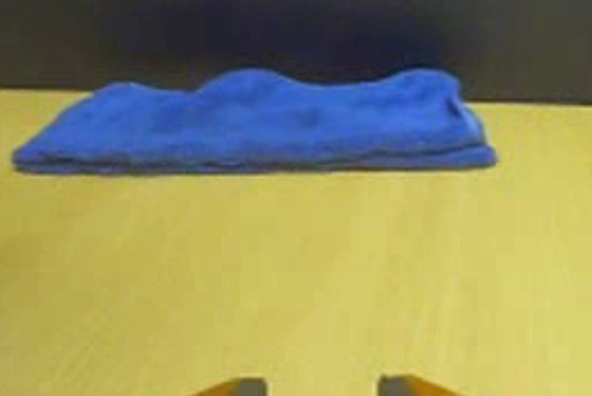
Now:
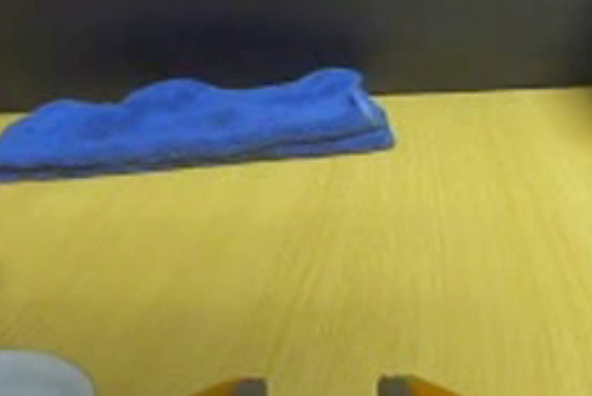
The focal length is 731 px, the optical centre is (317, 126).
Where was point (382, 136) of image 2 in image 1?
[484, 152]
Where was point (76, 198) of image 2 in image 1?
[145, 196]
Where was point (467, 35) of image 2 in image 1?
[579, 48]
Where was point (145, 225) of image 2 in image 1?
[224, 236]
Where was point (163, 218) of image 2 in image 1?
[245, 229]
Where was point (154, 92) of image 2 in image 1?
[229, 82]
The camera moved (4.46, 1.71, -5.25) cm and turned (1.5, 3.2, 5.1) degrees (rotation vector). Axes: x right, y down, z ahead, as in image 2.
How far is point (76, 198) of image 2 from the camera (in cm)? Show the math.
Same point in image 1: (145, 196)
Lens distortion: too large to triangulate
Depth by eye ≈ 54.4 cm
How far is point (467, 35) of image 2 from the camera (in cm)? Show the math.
Same point in image 1: (579, 48)
Lens distortion: too large to triangulate
Depth by eye ≈ 66.3 cm
